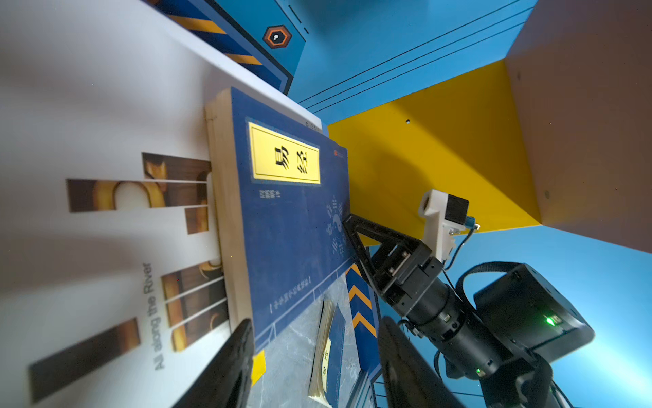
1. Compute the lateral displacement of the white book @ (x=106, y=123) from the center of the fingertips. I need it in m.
0.082 to the left
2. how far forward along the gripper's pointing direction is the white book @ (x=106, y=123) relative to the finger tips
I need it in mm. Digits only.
33
